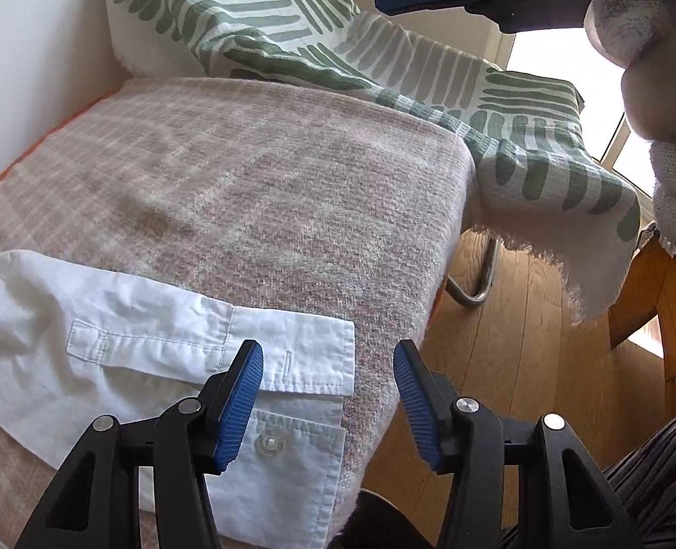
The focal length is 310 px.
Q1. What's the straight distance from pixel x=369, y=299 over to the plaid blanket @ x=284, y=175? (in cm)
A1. 11.8cm.

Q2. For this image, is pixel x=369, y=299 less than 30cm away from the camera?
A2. Yes.

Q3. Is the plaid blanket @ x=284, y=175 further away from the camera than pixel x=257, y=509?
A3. Yes.

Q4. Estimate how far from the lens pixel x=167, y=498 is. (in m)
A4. 0.043m.

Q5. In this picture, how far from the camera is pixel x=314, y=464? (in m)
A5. 0.109m.

